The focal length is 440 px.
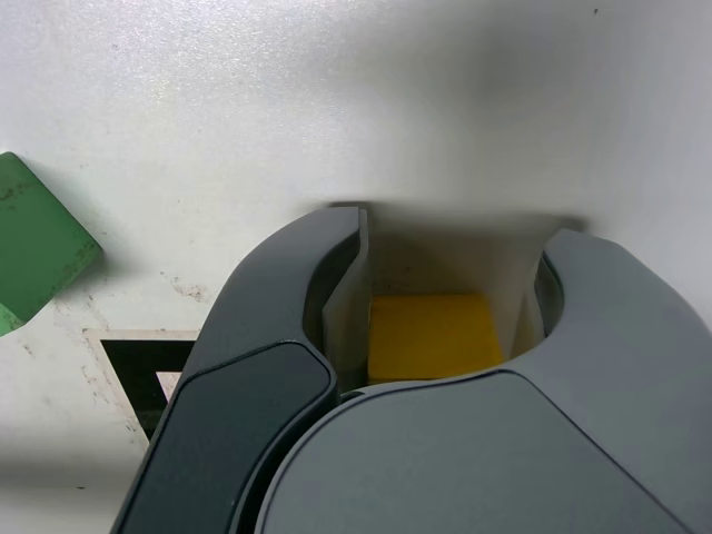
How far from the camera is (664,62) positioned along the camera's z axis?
4.28 inches

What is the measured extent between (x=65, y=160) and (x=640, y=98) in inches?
6.49

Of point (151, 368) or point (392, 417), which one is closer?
point (392, 417)

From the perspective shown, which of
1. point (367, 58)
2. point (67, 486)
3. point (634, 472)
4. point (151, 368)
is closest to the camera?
point (634, 472)

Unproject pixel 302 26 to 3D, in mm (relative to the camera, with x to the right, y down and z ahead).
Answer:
(-13, -61, 108)

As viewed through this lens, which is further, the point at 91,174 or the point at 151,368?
the point at 151,368

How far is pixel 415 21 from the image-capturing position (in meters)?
0.11

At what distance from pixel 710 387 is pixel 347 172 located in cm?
9.7

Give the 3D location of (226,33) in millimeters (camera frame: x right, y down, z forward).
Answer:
(-32, -60, 110)

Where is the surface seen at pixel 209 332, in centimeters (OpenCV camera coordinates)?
(-2.7, 1.2, 8.1)

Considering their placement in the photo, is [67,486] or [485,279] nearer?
[485,279]

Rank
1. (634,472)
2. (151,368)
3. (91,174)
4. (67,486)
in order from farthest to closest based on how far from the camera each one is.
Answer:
1. (67,486)
2. (151,368)
3. (91,174)
4. (634,472)

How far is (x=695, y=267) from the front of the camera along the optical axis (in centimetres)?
14.2

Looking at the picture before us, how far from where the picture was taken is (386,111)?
0.390 feet

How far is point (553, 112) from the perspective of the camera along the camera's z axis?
0.12 m

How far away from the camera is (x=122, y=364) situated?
0.18m

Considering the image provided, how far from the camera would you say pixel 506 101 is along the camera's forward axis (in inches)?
4.56

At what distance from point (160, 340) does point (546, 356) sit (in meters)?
0.15

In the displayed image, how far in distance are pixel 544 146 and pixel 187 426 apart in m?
0.11

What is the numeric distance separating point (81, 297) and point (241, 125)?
0.313ft

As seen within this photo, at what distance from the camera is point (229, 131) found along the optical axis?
12.4 centimetres

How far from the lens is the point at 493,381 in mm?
64

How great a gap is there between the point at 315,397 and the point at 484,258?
0.311 ft
